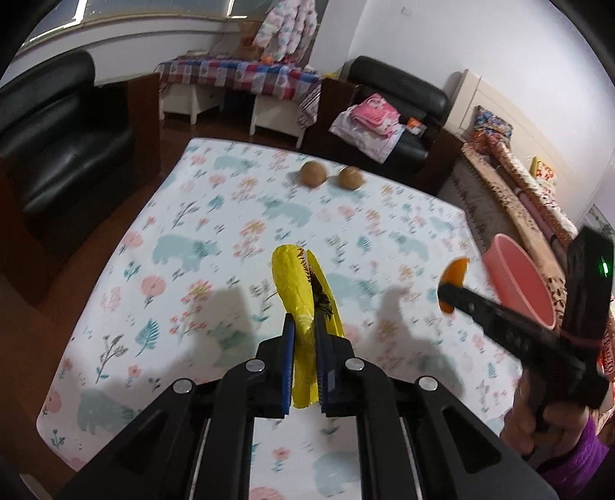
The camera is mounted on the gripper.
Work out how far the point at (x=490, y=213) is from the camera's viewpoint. 788 mm
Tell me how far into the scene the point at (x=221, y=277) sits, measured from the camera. 198 mm
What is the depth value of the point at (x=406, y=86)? 1293 mm
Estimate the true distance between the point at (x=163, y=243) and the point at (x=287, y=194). 164 mm
